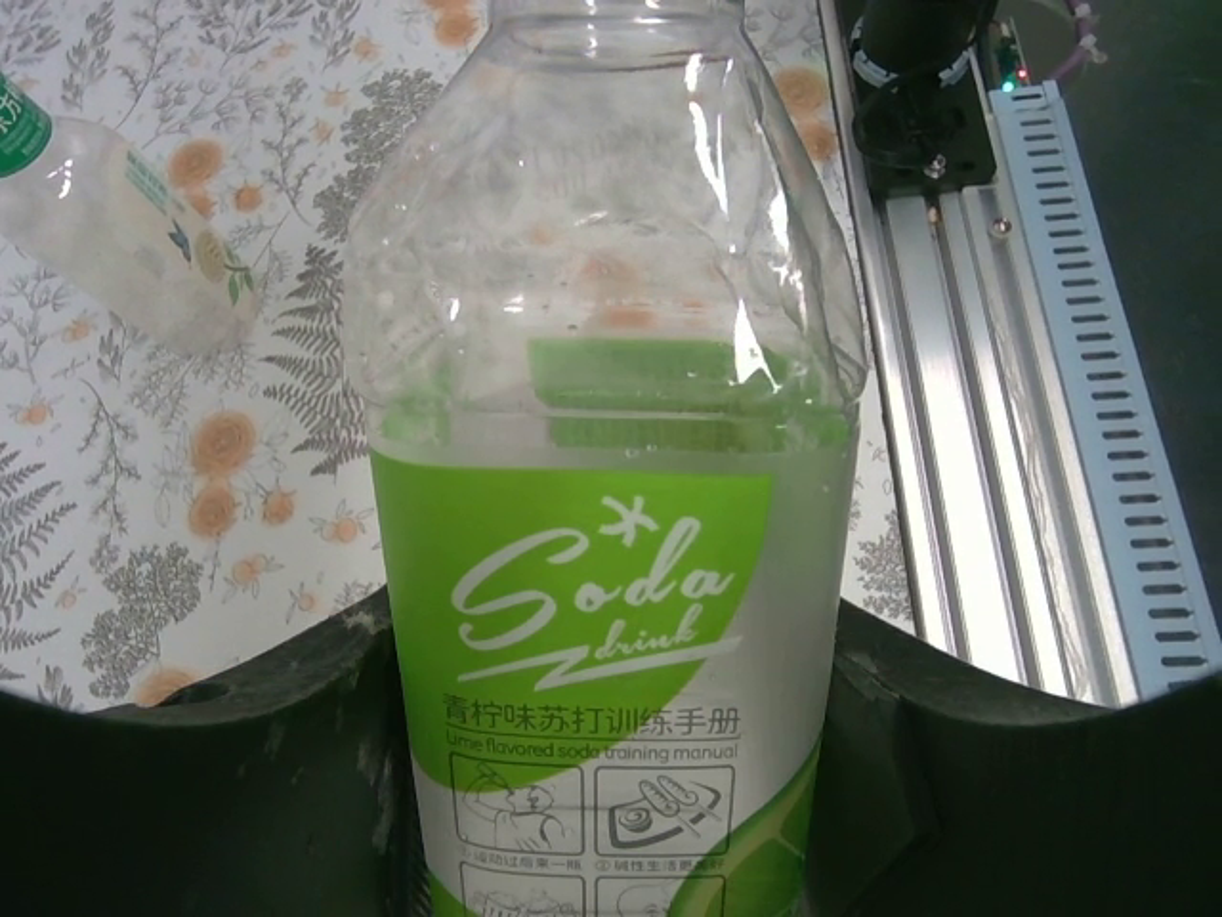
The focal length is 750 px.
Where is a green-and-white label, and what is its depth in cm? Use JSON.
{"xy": [617, 682], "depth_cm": 7.5}
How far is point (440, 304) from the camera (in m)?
0.07
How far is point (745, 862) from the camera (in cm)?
8.4
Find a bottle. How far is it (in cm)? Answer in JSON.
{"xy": [90, 211], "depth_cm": 34.4}
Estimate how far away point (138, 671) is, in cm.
39.2
